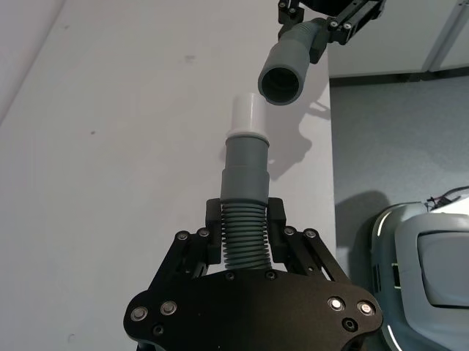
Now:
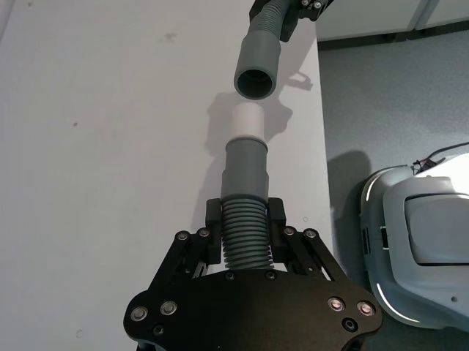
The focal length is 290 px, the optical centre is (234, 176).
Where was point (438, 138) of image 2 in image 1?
[454, 177]
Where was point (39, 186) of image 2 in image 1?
[51, 188]
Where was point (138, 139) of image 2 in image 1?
[150, 149]
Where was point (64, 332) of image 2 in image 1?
[56, 334]
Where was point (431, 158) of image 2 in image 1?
[446, 196]
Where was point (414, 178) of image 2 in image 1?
[428, 214]
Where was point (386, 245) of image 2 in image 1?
[398, 283]
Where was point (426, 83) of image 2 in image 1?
[440, 122]
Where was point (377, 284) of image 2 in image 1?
[388, 325]
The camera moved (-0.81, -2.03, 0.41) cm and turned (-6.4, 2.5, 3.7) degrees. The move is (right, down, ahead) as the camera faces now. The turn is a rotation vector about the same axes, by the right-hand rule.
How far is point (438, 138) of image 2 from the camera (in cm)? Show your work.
Same point in image 1: (454, 177)
Lens distortion: small
Corrected for the turn = (454, 177) rotated by (6.4, -2.5, -3.7) degrees = (435, 131)
Shift in y = 131 - 138 = -7 px, too small to triangulate
Depth ~ 98.7 cm
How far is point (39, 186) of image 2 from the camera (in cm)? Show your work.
Same point in image 1: (51, 188)
Lens distortion: small
Corrected for the turn = (51, 188) rotated by (6.4, -2.5, -3.7) degrees = (33, 168)
Shift in y = 168 - 186 = -18 px
Pixels from centre = 168 - 176 = -8 px
Depth = (focal length * move down - pixels from centre * move ahead) / shift = (290 * (-2.03) - (-8) * 0.41) / (-18) = (-588.7 - (-3.28)) / (-18) = -585.42 / (-18) = 32.5 cm
